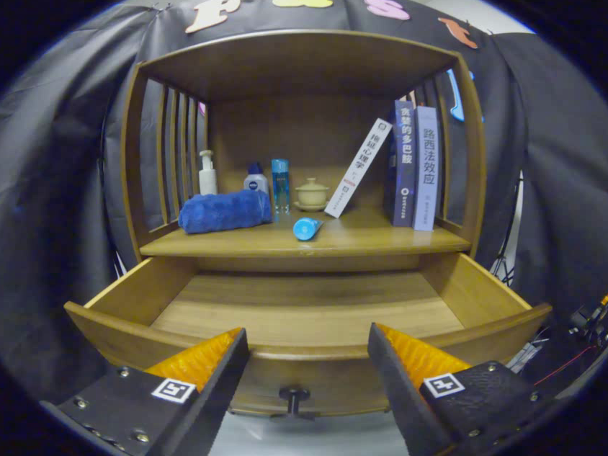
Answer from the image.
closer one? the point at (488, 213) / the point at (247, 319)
The point at (247, 319)
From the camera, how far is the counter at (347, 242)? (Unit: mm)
Roughly 343 mm
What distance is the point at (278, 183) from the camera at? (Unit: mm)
Roughly 556 mm
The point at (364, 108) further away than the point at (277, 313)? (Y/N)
Y
